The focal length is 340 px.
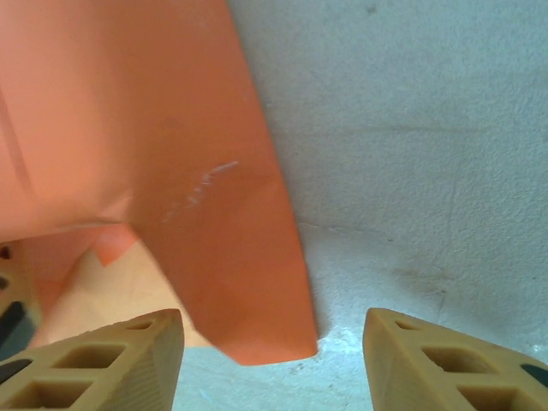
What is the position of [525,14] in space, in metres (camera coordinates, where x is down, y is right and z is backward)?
(-0.047, 0.062, -0.083)

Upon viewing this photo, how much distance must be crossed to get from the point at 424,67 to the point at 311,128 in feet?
0.122

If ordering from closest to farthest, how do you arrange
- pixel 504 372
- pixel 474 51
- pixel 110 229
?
pixel 504 372
pixel 474 51
pixel 110 229

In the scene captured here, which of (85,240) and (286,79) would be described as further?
(85,240)

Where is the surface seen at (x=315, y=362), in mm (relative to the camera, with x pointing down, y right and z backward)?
(59, 16, -124)

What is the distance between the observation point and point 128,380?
0.062 metres

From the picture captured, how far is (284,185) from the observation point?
119 mm

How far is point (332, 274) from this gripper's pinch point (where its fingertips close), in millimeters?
31

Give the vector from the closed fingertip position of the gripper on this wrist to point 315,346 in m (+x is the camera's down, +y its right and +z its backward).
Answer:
(0.018, 0.015, -0.029)

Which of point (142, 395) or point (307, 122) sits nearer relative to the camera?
point (142, 395)

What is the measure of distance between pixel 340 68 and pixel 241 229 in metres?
0.061

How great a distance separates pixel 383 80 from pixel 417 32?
1.5 cm

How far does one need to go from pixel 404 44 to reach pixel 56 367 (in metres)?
0.114

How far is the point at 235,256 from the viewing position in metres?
0.117

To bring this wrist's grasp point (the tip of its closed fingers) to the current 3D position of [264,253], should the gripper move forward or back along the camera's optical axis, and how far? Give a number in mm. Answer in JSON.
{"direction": "forward", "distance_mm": 25}

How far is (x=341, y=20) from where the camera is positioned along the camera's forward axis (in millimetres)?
102

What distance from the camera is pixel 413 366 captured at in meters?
0.063

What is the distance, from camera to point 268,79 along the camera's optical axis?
0.380 feet

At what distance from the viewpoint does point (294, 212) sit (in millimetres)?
119

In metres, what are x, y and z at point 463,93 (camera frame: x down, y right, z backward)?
(-0.030, 0.052, -0.091)

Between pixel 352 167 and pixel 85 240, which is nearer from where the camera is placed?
pixel 352 167

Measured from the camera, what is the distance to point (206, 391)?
0.499ft

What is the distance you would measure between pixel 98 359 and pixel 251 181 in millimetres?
66

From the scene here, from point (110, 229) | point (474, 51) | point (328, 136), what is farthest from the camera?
point (110, 229)

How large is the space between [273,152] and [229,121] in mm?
19

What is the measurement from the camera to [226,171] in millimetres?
110

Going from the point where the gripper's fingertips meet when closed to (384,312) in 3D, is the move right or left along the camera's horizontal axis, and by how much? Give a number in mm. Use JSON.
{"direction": "right", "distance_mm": 29}
